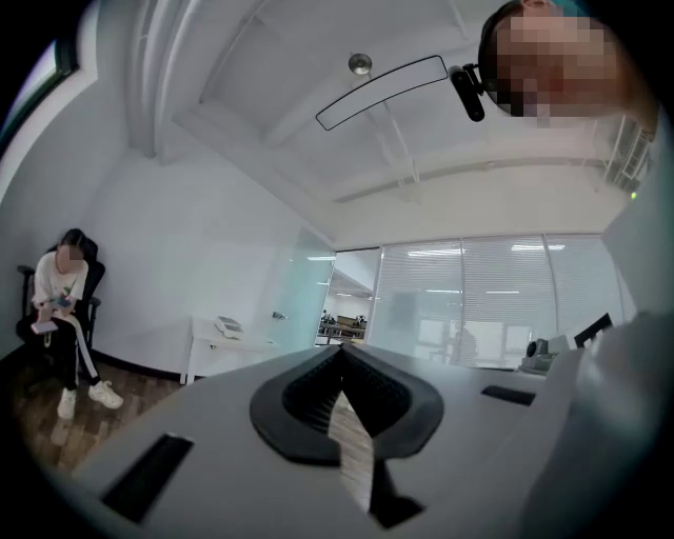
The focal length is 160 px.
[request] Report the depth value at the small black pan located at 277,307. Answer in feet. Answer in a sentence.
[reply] I can't tell, because I don't see any small black pan.
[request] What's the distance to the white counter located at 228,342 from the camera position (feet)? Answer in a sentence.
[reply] The white counter located at 228,342 sits 3.5 ft from the camera.
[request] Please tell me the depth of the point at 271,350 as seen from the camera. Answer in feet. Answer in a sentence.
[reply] From the lens, the point at 271,350 is about 4.5 ft away.
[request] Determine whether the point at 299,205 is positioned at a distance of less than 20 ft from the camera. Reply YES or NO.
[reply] YES.
